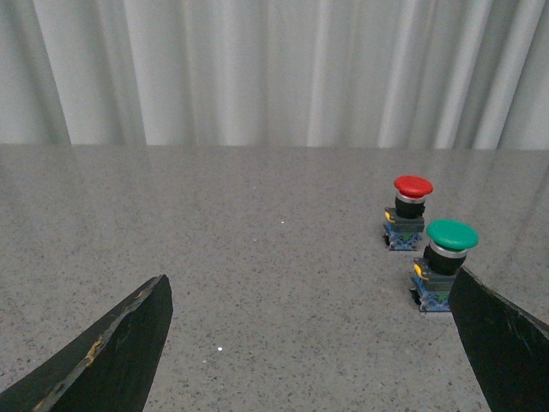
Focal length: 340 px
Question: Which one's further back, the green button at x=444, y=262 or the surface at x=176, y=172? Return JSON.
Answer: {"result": "surface at x=176, y=172"}

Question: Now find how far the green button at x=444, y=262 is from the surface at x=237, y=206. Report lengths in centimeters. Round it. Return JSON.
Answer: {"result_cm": 27}

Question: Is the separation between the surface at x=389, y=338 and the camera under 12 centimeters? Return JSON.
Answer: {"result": false}

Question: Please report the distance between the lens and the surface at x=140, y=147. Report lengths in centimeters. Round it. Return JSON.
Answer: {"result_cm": 67}

